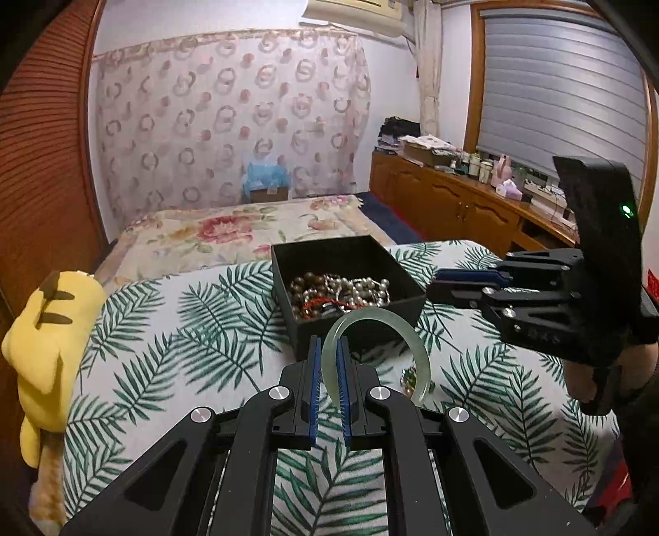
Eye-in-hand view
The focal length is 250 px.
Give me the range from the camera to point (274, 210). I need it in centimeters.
127.5 cm
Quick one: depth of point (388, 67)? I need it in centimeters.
165.6 cm
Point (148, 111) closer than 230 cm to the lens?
yep
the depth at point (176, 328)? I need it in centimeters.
24.1 cm
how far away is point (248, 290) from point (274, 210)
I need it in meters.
1.059 m
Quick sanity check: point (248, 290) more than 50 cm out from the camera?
nope
